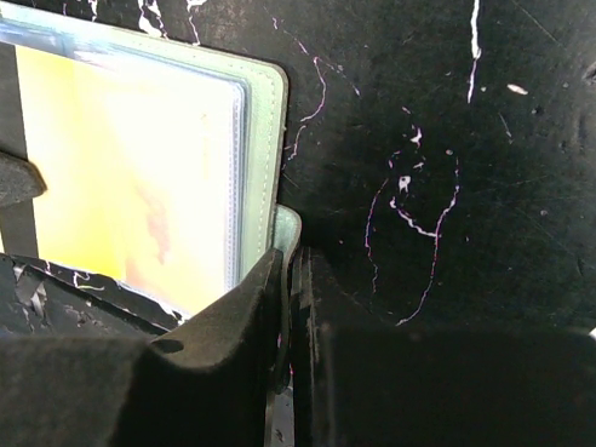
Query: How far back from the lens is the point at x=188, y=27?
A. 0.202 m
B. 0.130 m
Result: B
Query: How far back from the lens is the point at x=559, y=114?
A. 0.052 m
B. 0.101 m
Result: B
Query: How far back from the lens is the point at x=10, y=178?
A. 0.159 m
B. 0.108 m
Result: A
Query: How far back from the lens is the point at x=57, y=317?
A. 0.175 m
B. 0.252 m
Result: B
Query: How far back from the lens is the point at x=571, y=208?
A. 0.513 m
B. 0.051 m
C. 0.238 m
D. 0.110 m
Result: D
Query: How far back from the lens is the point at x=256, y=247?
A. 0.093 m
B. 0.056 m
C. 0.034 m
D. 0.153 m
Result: D
